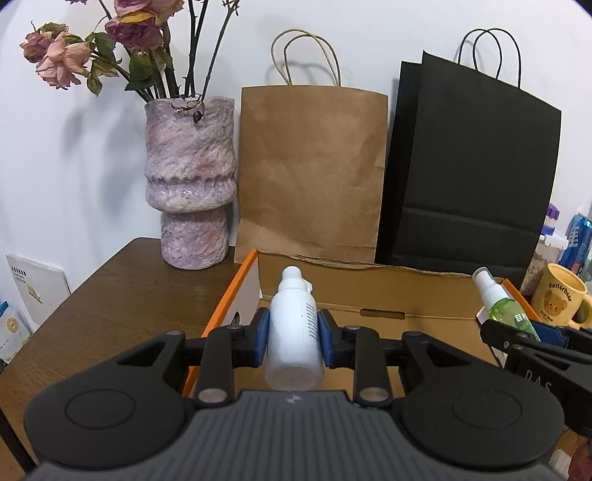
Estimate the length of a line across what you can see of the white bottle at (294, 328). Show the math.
True span ≈ 2.3 cm
Endpoints: (269, 327), (318, 330)
Span in the image = √((318 - 269)² + (330 - 327)²) = 49 px
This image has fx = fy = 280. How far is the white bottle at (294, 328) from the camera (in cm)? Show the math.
Distance from the camera = focal length · true span / span in the image = 280 · 2.3 / 49 = 13.1 cm
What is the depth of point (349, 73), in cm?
35.2
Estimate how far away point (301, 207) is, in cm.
37.7
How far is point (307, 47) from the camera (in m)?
0.338
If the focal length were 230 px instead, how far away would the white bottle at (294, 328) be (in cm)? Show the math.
Distance from the camera = focal length · true span / span in the image = 230 · 2.3 / 49 = 10.8 cm
